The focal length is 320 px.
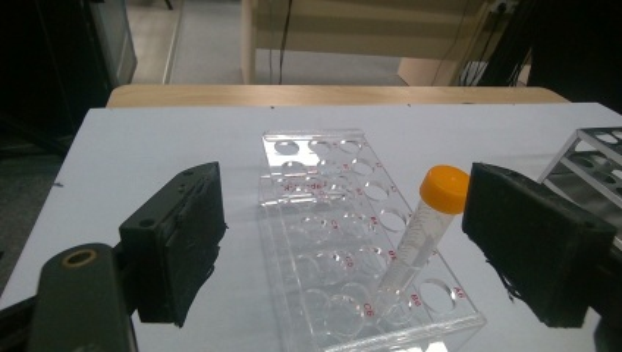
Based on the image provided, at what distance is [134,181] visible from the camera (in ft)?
0.902

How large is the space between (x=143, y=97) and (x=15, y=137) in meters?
1.177

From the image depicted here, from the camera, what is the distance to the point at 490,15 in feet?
5.160

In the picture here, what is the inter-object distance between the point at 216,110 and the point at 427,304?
0.315 m

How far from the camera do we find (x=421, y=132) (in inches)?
15.93

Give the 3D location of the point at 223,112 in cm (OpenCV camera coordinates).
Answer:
(-10.3, -7.6, 37.7)

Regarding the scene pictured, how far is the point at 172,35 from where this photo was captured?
96.69 inches

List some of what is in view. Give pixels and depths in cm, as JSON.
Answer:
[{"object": "tube", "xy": [432, 220], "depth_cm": 14.0}]

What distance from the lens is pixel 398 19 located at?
1.521 metres

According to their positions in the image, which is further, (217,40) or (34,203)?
(217,40)

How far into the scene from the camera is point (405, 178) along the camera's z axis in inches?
13.02

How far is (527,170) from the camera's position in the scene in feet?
1.218

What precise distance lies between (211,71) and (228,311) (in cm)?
210.6

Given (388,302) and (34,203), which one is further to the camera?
(34,203)

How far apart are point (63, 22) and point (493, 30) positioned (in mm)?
1870

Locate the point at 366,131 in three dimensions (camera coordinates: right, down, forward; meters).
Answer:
(0.067, -0.055, 0.390)

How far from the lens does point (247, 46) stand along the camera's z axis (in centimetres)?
167.6

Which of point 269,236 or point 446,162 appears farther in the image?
point 446,162
